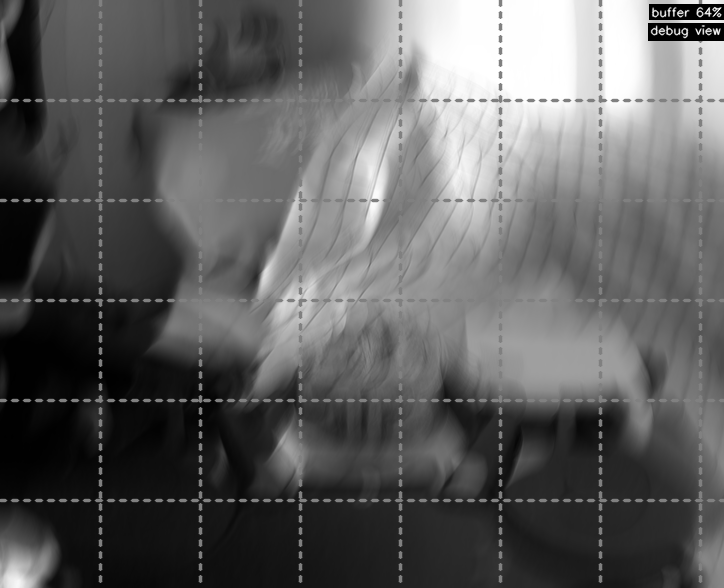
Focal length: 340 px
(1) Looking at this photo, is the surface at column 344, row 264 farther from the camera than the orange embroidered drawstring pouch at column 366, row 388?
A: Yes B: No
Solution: A: Yes
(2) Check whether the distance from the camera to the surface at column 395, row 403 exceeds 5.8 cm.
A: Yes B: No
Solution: A: Yes
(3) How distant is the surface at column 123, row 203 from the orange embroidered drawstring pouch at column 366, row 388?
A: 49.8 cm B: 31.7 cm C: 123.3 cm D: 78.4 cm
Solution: C: 123.3 cm
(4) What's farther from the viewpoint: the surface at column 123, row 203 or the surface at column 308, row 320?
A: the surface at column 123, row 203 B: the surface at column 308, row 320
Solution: A: the surface at column 123, row 203
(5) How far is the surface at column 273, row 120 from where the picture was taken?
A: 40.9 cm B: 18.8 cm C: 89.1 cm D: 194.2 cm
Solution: A: 40.9 cm
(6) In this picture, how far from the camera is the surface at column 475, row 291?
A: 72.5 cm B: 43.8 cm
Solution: B: 43.8 cm
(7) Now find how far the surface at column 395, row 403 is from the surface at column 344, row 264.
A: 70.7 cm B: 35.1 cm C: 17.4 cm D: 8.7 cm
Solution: B: 35.1 cm
